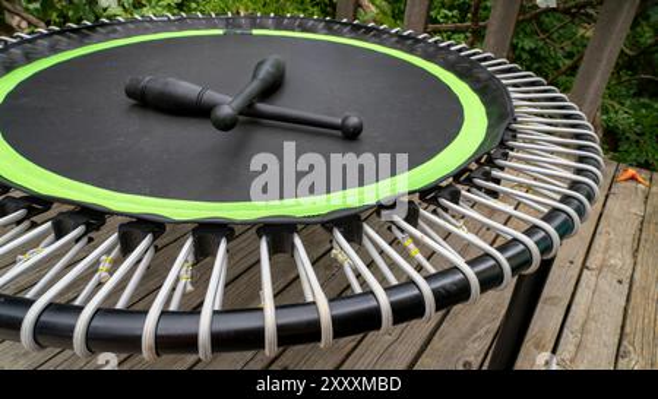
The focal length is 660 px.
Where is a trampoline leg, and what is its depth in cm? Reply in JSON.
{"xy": [518, 316], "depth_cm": 110.7}
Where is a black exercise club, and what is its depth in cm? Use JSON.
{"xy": [211, 100], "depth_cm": 105.8}
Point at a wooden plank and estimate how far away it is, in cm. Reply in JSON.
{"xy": [562, 285], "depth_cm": 151.9}
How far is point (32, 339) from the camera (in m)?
0.730
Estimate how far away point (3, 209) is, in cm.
87.1
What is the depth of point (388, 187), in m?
0.912
